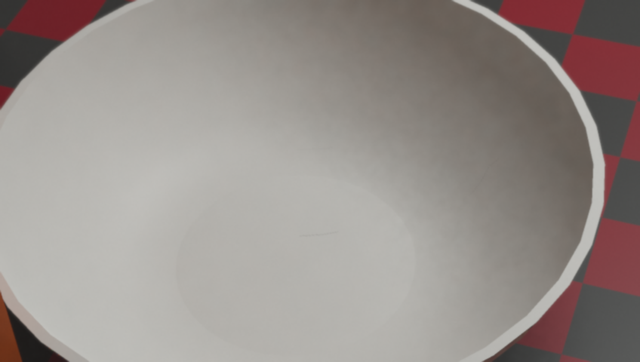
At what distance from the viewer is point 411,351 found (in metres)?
0.404

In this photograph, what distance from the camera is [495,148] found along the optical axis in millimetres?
440

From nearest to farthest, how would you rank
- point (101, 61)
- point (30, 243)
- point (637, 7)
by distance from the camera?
1. point (30, 243)
2. point (101, 61)
3. point (637, 7)

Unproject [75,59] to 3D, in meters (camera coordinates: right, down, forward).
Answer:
(-0.074, -0.037, 0.442)

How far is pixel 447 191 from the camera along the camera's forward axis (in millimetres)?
445

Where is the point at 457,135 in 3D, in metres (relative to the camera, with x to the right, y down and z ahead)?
(0.042, -0.014, 0.449)

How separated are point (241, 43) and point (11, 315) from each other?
11.3cm

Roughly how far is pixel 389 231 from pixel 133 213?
3.06 inches

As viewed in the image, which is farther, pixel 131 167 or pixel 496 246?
pixel 131 167

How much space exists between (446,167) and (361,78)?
42 millimetres

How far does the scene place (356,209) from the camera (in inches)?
17.58

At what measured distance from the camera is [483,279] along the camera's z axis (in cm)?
41.6

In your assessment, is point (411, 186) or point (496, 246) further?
point (411, 186)

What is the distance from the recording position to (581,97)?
1.361 feet

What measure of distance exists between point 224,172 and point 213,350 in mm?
70

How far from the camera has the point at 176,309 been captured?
0.421 metres

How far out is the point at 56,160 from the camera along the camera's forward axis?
1.422ft
